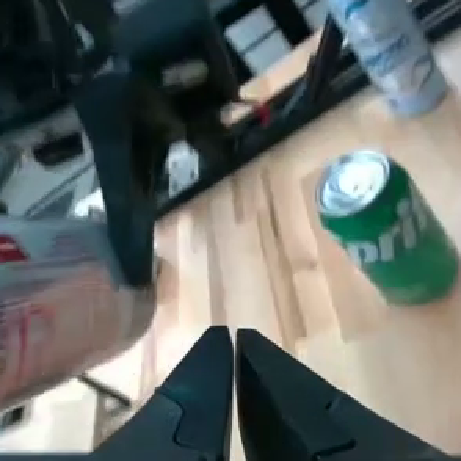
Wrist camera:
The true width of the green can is 5.9 cm.
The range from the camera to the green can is 32.5 cm.
